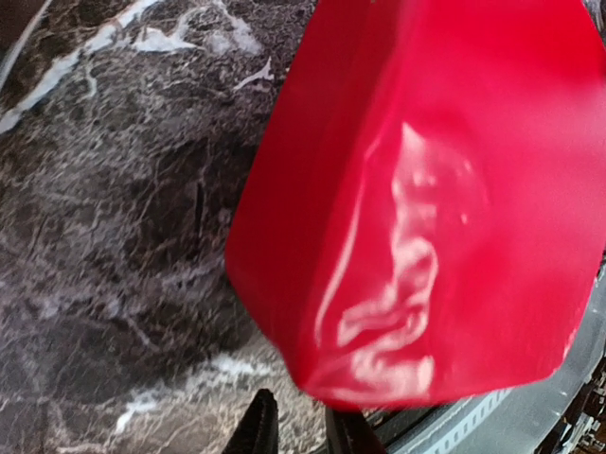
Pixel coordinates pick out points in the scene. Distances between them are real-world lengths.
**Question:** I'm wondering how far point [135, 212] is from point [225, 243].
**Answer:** 3.3 cm

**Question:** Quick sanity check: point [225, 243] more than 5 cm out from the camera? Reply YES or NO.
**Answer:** YES

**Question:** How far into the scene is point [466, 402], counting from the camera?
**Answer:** 20.0 cm

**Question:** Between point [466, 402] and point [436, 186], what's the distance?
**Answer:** 22.3 cm

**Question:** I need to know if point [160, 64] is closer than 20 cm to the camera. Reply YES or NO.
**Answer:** YES

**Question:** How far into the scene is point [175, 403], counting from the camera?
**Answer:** 11.5 cm

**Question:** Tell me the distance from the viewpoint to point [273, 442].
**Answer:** 6.2 cm

